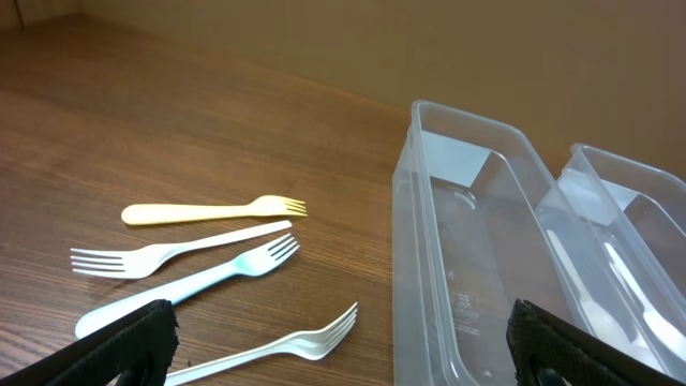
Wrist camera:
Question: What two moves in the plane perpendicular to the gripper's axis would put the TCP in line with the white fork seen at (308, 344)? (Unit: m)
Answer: Aligning the claw with the white fork seen at (308, 344) in gripper coordinates takes 0.024 m left and 0.130 m down.

